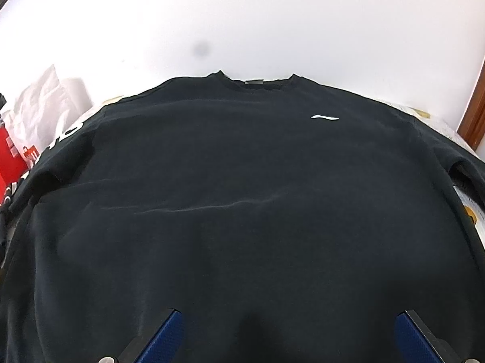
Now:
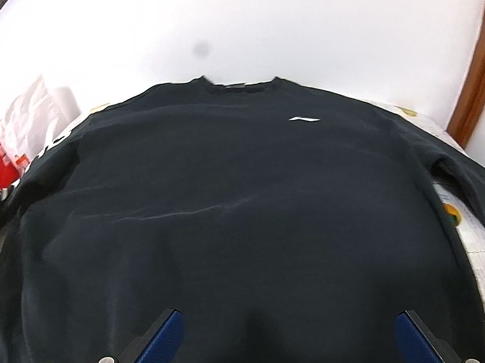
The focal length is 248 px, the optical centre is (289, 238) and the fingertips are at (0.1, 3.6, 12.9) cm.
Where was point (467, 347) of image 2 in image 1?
[484, 342]
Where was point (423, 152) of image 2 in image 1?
[442, 154]
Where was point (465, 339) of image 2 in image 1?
[484, 334]
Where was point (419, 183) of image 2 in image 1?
[438, 184]
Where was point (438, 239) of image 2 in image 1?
[456, 239]
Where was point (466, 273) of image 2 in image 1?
[484, 272]
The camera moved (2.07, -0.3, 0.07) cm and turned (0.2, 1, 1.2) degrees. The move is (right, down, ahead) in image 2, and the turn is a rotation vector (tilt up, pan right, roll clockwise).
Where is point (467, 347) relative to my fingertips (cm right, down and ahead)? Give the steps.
In image 1: (484, 342)
Lens distortion: too large to triangulate
Depth by eye ≈ 14.4 cm
Right of the camera ≈ 14.1 cm
Down from the camera ≈ 8.6 cm
Offset = (right, down, depth) - fingertips = (14.1, 8.6, 14.4) - (0.1, 3.6, 12.9) = (14.0, 5.0, 1.5) cm
Between the fingers? no
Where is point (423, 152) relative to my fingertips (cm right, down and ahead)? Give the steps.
In image 1: (442, 154)
Lens distortion: too large to triangulate
Depth by eye ≈ 25.5 cm
Right of the camera ≈ 16.2 cm
Down from the camera ≈ -10.4 cm
Offset = (right, down, depth) - fingertips = (16.2, -10.4, 25.5) - (0.1, 3.6, 12.9) = (16.1, -14.0, 12.6) cm
Between the fingers? no
